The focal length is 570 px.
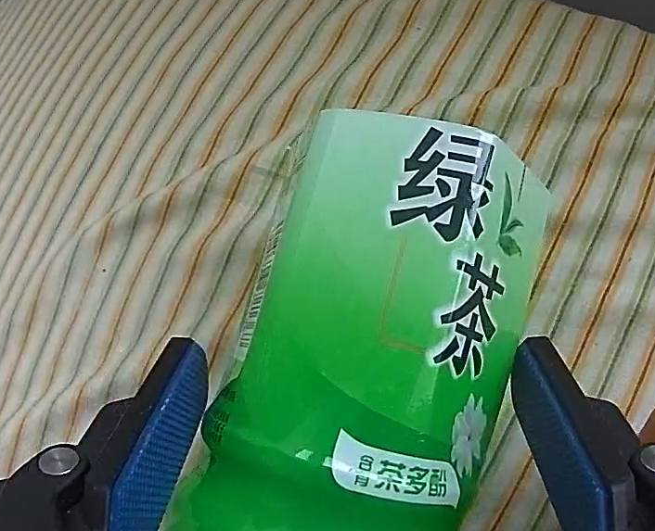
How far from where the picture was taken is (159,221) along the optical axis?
0.171 m

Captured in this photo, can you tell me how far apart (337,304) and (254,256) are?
0.070 meters

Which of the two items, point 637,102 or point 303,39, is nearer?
point 637,102

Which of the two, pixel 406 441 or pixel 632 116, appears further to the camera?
pixel 632 116

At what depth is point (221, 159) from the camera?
0.560ft

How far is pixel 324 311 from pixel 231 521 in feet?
0.129

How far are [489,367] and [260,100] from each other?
0.114 m

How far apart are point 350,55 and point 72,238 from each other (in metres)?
0.110

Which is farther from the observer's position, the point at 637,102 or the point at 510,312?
the point at 637,102

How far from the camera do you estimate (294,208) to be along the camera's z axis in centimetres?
10.1

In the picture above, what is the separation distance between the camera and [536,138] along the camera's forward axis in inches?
5.74

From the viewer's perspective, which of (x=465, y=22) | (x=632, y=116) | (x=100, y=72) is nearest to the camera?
(x=632, y=116)

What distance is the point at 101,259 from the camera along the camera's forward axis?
174 mm

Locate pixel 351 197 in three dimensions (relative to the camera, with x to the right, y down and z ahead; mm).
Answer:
(4, -12, 98)

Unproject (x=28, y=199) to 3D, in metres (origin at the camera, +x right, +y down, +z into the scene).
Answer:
(-0.112, -0.022, 0.191)

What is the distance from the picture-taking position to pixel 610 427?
82mm

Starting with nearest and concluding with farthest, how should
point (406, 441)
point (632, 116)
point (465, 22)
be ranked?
point (406, 441) < point (632, 116) < point (465, 22)

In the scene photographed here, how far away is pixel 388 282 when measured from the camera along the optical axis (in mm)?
93

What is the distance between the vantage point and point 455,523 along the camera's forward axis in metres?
0.093

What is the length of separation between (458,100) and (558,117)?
0.029 meters

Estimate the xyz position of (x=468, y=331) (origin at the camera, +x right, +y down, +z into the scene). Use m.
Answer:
(0.023, 0.011, 0.093)

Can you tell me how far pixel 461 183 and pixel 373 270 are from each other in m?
0.021

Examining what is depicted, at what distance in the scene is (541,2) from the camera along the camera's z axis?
0.514 ft
